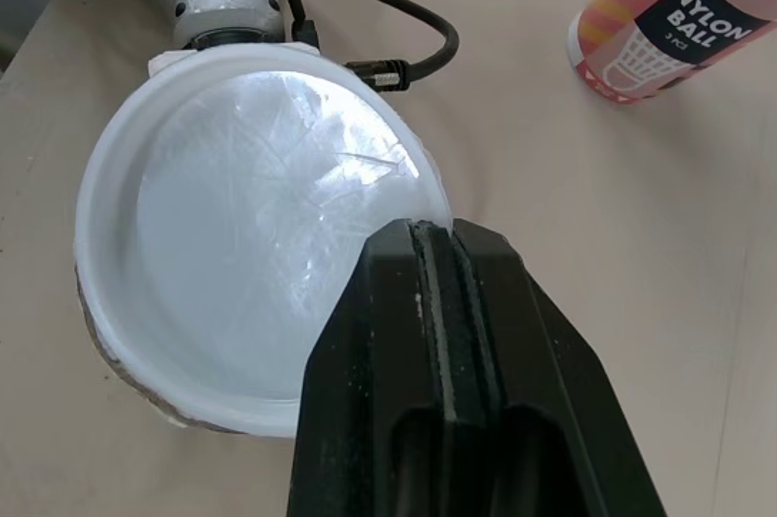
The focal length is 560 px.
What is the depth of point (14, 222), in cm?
22.9
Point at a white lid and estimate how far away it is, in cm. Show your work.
Location: (243, 176)
Edge pixels: (130, 372), (353, 76)
Apparent span = √((353 - 130)² + (372 - 76)²) = 371 px
True span ≈ 6.7 cm
Depth = focal length · true span / apparent span = 560 · 6.7 / 371 = 10.1 cm
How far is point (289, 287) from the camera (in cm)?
10.5
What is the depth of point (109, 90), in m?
0.253
